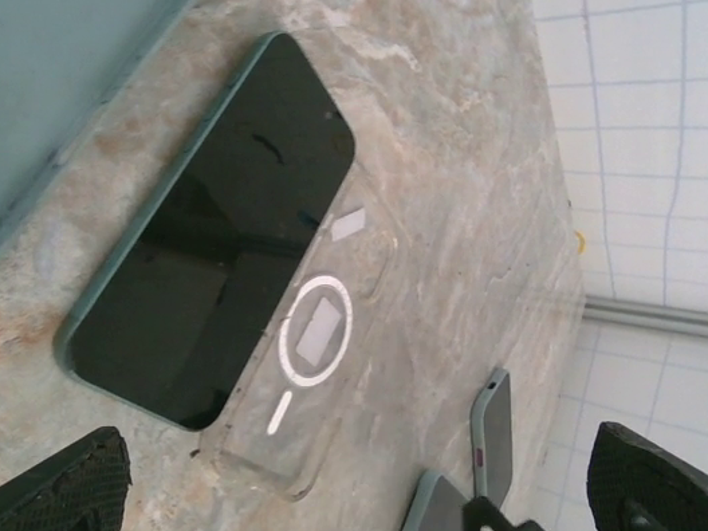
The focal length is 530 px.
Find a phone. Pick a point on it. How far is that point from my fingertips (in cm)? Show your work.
Where the fingertips would meet: pixel (358, 454), depth ≈ 9.6 cm
Phone: pixel (162, 330), depth ≈ 17.4 cm
Forward = object depth - fingertip depth = 17.4 - 9.6 = 7.8 cm
Right of the fingertips ≈ -6.4 cm
Down from the fingertips ≈ -1.4 cm
Straight-line distance = √(forward² + right² + down²) = √(7.8² + (-6.4)² + (-1.4)²) = 10.2 cm
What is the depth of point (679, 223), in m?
0.637
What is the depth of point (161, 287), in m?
0.171
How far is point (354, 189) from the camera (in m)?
0.269
